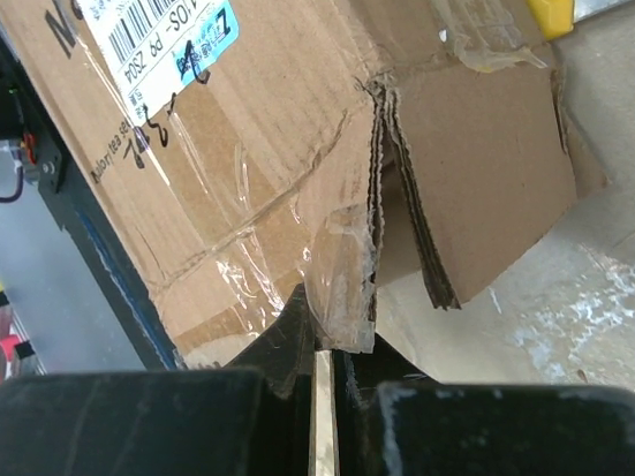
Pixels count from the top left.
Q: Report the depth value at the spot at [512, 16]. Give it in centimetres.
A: Approximately 13.8cm
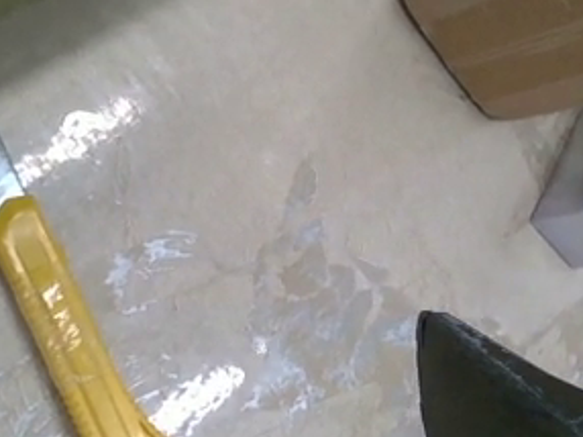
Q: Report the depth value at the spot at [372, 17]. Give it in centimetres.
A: Approximately 42.1cm
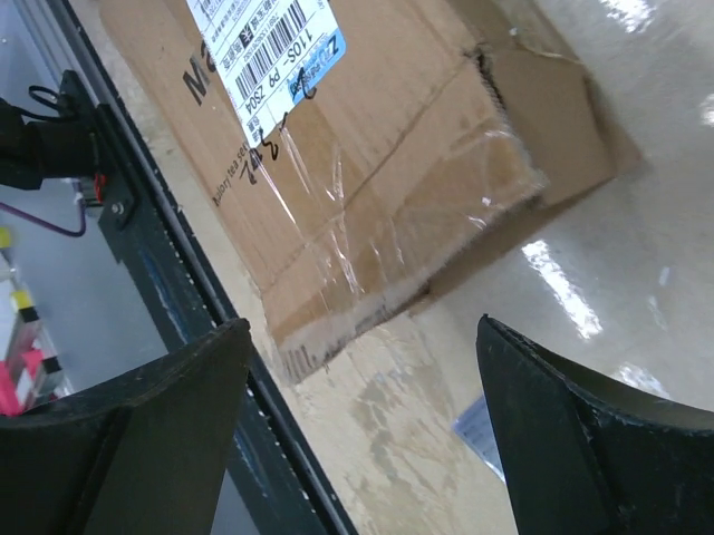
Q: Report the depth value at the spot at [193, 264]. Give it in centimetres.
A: Approximately 46.7cm
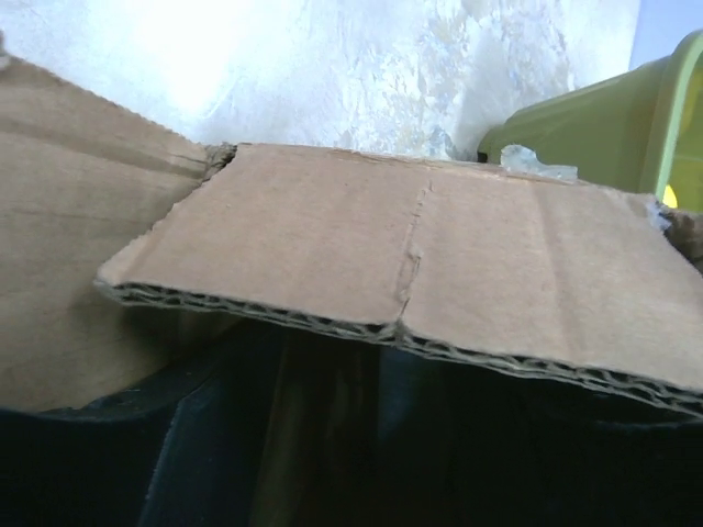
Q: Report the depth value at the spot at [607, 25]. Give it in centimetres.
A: Approximately 51.3cm
